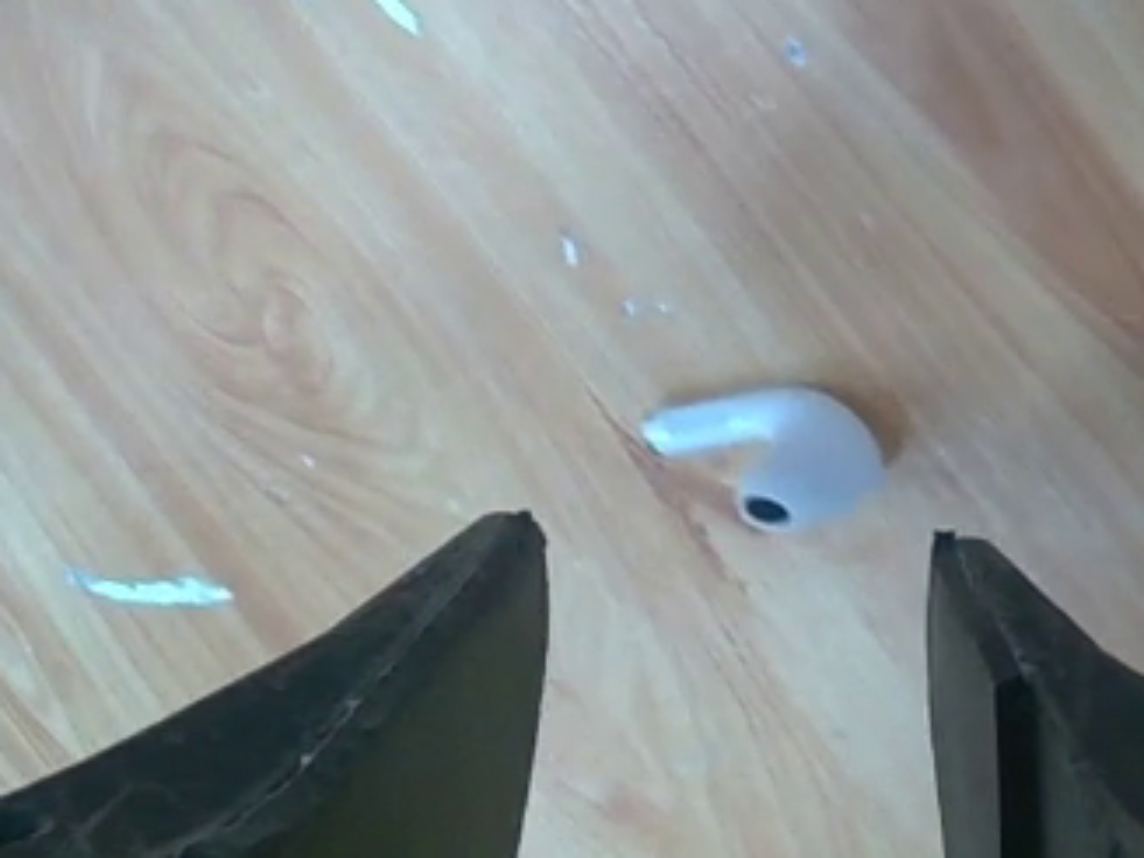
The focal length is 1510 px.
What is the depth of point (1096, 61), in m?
0.165
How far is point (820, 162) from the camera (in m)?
0.179
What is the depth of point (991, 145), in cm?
17.1
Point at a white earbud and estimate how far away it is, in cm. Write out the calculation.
Location: (774, 457)
Endpoints: (752, 393), (777, 531)
Span in the image = √((777 − 752)² + (531 − 393)²) = 140 px
Actual span ≈ 1.9 cm
Distance from the camera = focal length × actual span ÷ span in the image = 1510 × 1.9 ÷ 140 = 20.5 cm
